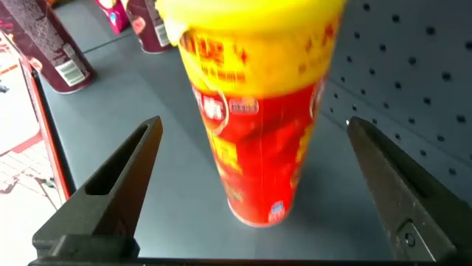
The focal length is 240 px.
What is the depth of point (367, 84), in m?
0.228
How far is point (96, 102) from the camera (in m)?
0.338
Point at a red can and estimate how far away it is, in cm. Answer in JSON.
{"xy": [32, 26], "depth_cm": 29.2}
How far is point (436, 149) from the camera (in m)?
0.203
